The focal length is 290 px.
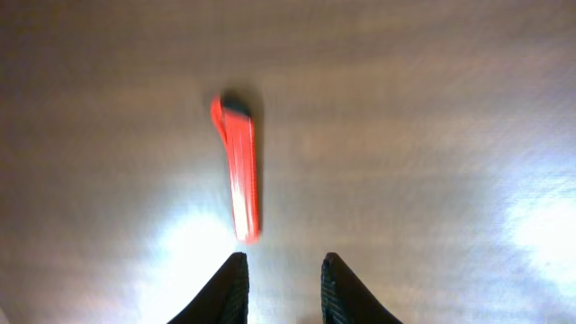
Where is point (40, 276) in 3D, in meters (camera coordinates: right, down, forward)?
(-0.345, 0.158, 0.402)

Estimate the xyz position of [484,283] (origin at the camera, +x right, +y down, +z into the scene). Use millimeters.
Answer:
(186, 114, 274)

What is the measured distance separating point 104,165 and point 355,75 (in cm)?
27.4

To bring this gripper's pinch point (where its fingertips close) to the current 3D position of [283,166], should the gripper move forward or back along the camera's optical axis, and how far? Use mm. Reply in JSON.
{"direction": "forward", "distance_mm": 178}

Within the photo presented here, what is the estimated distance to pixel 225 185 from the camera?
292mm

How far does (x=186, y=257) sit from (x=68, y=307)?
23.2 centimetres

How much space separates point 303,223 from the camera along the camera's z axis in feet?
0.949

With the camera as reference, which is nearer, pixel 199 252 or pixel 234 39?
pixel 234 39

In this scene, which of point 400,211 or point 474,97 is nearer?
point 474,97

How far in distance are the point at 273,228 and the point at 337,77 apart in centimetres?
15.9

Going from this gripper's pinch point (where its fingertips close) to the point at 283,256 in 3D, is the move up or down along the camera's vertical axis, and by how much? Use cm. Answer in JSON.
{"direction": "down", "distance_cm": 6.5}

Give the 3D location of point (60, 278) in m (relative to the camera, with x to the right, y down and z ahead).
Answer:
(-0.310, 0.157, 0.394)

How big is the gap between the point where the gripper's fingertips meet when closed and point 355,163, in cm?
17.7

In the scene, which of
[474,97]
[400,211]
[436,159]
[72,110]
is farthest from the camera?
[72,110]

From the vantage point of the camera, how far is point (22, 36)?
0.280m

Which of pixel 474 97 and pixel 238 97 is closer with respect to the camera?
pixel 474 97

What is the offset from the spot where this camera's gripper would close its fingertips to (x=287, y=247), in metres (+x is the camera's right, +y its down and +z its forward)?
(0.000, 0.054, 0.208)

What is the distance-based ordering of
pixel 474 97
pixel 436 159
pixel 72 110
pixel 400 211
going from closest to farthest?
pixel 474 97
pixel 436 159
pixel 400 211
pixel 72 110

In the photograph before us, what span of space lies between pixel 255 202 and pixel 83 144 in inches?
7.75

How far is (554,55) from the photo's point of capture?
20.3cm

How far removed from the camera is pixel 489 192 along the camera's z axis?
24.4 cm

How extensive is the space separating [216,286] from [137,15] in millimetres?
266

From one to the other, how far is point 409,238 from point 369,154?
9.2 centimetres

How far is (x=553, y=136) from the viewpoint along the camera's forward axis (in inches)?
8.69

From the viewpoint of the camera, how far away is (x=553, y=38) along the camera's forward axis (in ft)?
0.657

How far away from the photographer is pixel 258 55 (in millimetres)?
243

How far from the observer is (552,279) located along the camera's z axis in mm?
259
